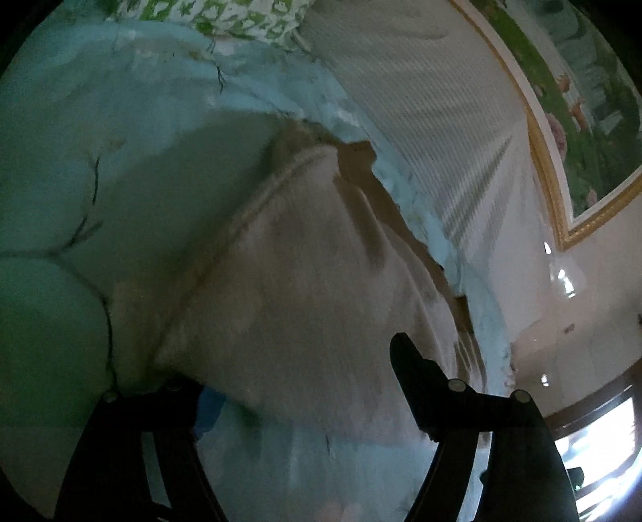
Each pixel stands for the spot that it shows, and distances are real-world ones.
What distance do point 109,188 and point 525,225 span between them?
2.701ft

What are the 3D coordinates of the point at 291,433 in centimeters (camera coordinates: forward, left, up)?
(10.0, 1.2, -7.7)

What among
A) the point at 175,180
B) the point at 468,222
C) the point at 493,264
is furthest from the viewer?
the point at 493,264

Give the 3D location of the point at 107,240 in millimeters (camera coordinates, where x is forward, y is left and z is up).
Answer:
(77, 87, 13)

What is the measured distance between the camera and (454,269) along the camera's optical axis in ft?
1.69

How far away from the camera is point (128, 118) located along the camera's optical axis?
0.10 meters

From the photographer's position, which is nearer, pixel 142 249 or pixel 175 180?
pixel 142 249

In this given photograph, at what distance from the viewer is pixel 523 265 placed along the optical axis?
1.949 feet

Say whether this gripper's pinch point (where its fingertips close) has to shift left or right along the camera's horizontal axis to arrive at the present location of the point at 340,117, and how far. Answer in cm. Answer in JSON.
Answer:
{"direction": "right", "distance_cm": 3.8}

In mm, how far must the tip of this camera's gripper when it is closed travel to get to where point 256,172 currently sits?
117

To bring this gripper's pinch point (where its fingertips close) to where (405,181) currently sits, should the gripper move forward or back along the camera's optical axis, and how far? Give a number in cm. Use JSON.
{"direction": "forward", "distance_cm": 29.1}

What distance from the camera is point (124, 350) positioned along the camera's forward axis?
69mm

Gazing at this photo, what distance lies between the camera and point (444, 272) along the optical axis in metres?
0.48

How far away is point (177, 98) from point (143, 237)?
12.0cm

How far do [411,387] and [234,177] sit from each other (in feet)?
0.49

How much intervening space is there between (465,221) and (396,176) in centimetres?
27.9

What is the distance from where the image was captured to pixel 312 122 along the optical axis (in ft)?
0.85

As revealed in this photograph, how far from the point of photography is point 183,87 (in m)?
0.14

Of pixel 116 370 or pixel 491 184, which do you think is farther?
pixel 491 184

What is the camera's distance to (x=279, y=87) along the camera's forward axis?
24.3 cm

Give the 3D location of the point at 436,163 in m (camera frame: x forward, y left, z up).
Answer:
(0.464, -0.266, 0.237)

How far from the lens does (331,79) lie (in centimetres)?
36.5

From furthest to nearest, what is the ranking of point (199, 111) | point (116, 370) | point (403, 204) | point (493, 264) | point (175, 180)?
point (493, 264) → point (403, 204) → point (199, 111) → point (175, 180) → point (116, 370)

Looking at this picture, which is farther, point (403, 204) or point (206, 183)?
point (403, 204)

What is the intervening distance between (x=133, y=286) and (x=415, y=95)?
1.764ft

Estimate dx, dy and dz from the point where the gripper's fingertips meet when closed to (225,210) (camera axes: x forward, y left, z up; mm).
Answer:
(2, 51, 69)

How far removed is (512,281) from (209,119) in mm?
892
